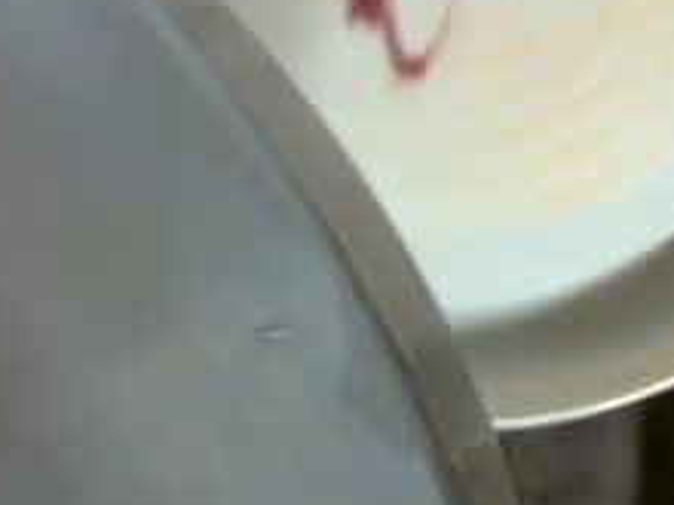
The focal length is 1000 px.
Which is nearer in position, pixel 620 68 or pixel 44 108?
pixel 44 108

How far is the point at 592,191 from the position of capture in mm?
184

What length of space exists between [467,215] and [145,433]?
0.292 feet

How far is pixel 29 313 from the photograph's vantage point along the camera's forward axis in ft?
0.416

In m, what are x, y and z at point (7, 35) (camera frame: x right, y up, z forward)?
(-0.033, 0.022, 0.115)

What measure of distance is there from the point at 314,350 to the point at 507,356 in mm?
88

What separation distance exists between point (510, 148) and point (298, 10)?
48mm

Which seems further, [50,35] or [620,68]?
[620,68]

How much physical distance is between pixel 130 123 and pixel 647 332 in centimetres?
10.2

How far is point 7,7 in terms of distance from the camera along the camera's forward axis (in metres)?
0.114

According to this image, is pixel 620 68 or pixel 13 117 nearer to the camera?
pixel 13 117

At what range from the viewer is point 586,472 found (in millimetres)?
200

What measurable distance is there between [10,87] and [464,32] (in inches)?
3.81

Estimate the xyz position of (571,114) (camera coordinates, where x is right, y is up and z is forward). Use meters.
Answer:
(0.044, 0.026, 0.185)

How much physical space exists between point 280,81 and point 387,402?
11.1 centimetres

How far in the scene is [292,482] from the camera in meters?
0.111

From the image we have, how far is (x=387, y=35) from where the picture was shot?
0.195 meters

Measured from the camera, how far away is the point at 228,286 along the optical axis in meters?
0.110

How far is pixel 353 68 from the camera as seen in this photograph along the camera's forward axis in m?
0.197

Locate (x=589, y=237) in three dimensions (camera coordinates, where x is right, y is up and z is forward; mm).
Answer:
(48, 3, 185)

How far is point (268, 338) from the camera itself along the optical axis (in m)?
0.108
